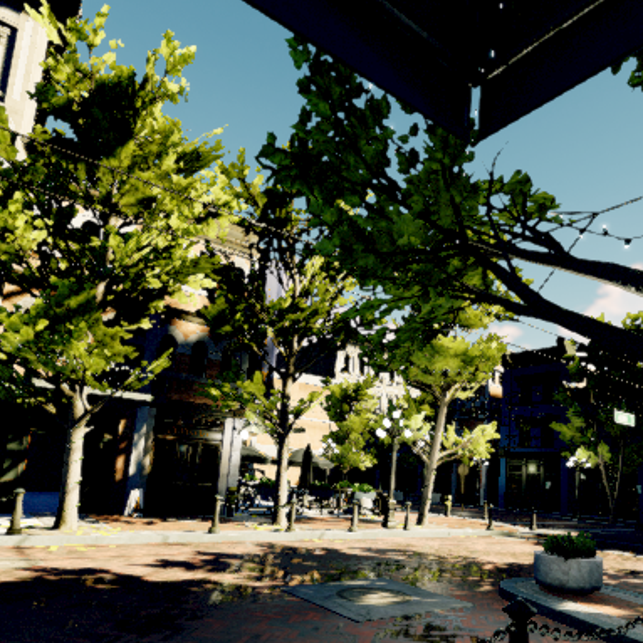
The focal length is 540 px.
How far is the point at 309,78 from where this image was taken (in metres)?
2.99

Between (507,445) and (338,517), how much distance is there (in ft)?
69.7

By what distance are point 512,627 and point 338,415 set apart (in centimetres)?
3175

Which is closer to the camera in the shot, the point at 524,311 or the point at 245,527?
the point at 524,311

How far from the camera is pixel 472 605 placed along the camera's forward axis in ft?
22.2

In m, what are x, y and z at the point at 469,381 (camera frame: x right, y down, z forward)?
(4.86, 2.02, 16.94)

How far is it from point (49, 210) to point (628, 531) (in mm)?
24687

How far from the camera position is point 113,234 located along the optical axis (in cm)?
1169

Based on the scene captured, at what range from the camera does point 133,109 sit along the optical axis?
11925 millimetres

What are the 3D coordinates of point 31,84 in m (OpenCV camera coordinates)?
(-7.58, -6.10, 16.71)

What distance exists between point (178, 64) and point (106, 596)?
946cm

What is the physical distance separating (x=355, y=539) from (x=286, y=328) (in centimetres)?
587

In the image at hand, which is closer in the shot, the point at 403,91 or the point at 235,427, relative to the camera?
the point at 403,91

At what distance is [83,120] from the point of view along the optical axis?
12.0m

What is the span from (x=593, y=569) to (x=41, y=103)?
45.0 ft

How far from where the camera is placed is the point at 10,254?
11.5m

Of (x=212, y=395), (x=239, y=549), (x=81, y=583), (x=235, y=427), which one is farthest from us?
(x=235, y=427)

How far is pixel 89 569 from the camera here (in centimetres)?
827

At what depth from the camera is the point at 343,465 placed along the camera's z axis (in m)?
33.4

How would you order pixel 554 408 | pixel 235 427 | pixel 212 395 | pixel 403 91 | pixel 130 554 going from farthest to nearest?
pixel 554 408 → pixel 235 427 → pixel 212 395 → pixel 130 554 → pixel 403 91

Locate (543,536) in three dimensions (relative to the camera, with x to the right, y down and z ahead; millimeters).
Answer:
(7833, 7594, 17236)

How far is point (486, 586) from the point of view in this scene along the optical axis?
813cm

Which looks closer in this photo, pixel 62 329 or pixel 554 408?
pixel 62 329
